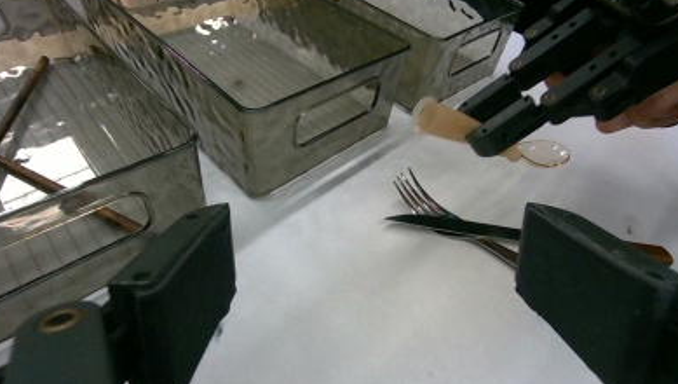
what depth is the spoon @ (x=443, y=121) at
20.6 cm
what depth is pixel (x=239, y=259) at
23.5 cm
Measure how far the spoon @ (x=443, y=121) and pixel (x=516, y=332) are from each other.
13.1 cm
